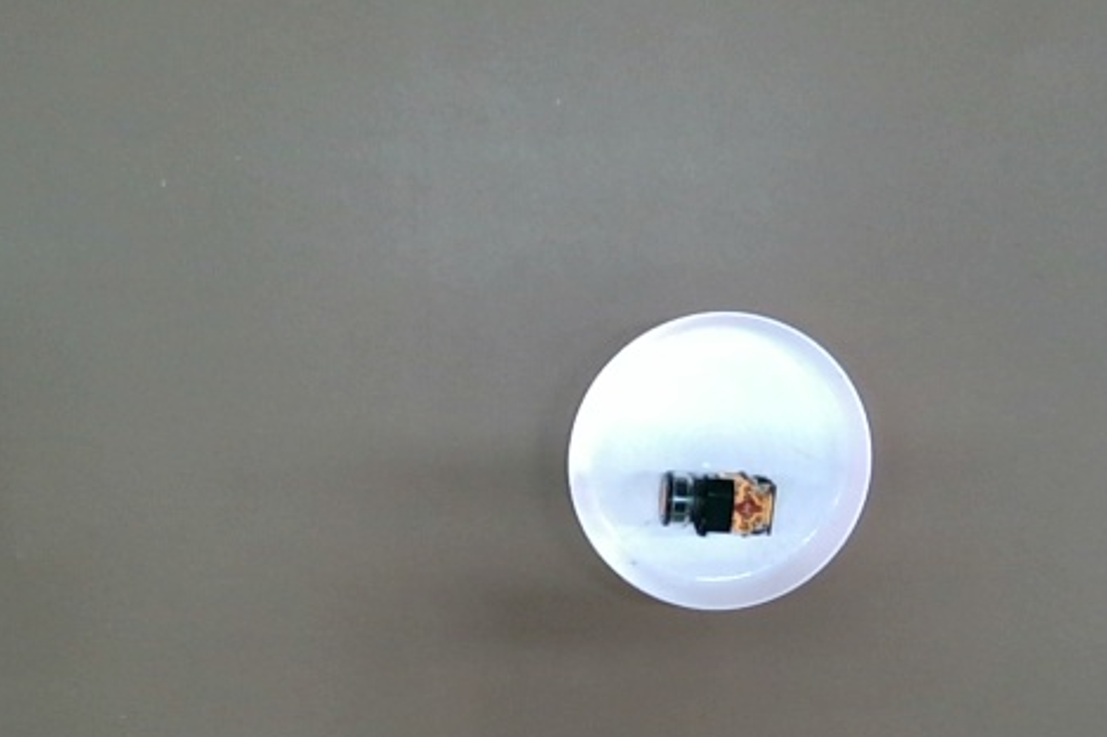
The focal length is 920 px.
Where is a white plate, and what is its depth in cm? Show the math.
Location: (716, 393)
Opposite edges: (570, 460), (869, 460)
Apparent size = 869 - 570 = 299 px
Physical size ≈ 18.4 cm
Depth = focal length * physical size / apparent size = 920 * 18.4 / 299 = 56.6 cm
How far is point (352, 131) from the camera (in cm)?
53.8
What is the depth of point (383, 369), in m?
0.57
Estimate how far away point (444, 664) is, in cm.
60.7
